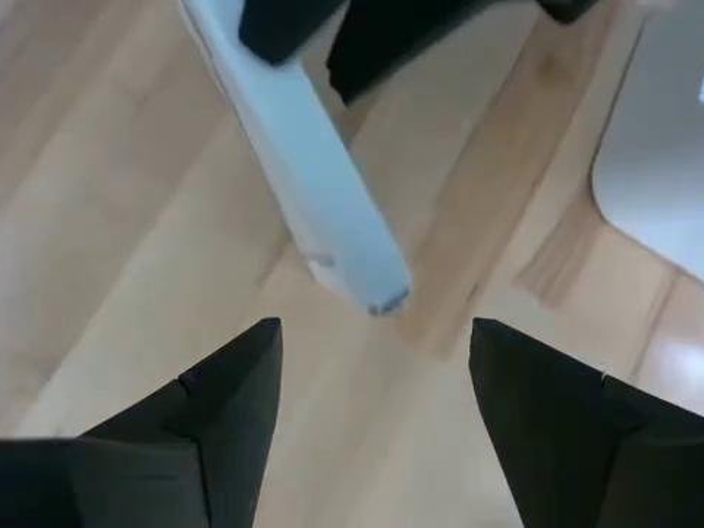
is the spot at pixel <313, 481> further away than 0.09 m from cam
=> Yes.
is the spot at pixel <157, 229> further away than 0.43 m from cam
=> No.
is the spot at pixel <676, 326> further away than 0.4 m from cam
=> No.
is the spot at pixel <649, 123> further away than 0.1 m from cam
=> Yes.
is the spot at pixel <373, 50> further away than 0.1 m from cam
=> Yes.
